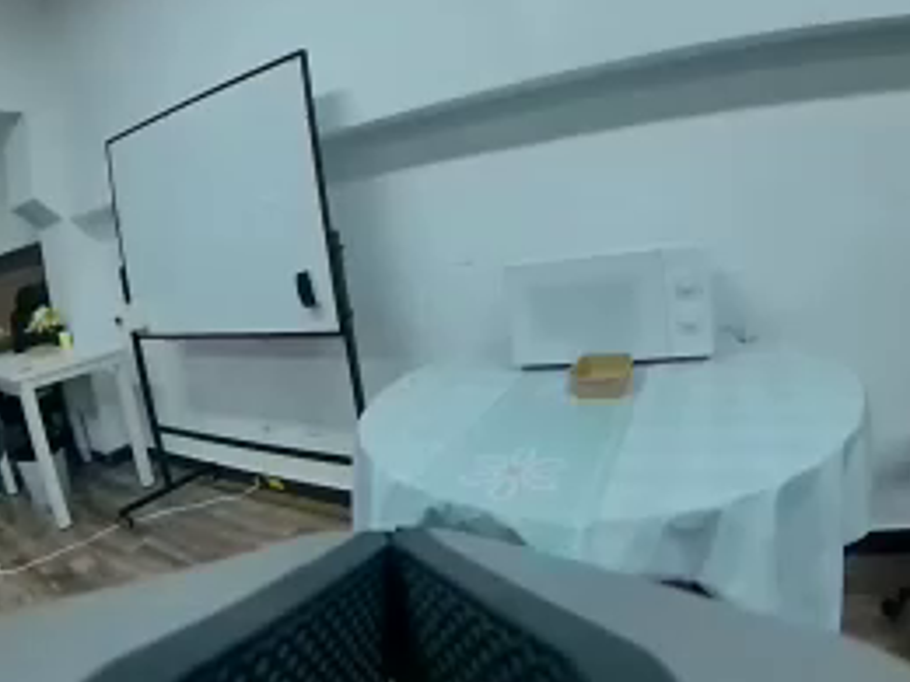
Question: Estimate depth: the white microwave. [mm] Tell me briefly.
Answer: 1089 mm or so.

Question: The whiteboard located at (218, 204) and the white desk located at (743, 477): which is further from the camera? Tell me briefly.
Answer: The more distant is the whiteboard.

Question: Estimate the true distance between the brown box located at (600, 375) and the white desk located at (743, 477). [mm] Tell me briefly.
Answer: Looks like 478 mm.

